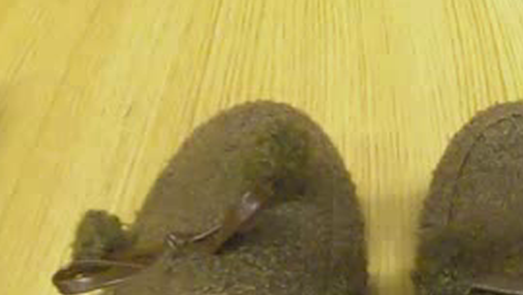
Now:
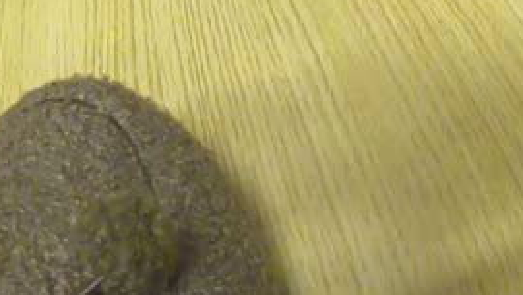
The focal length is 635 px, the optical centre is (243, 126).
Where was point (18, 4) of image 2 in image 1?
[377, 17]
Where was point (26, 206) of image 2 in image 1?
out of view
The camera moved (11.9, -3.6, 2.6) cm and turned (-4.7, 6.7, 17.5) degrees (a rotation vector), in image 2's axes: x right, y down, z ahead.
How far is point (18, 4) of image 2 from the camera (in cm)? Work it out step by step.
In image 1: (377, 17)
Lens distortion: too large to triangulate
Depth by eye ≈ 29.9 cm
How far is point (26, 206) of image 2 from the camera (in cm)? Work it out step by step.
In image 1: out of view, so can't triangulate
Depth by eye ≈ 14.7 cm
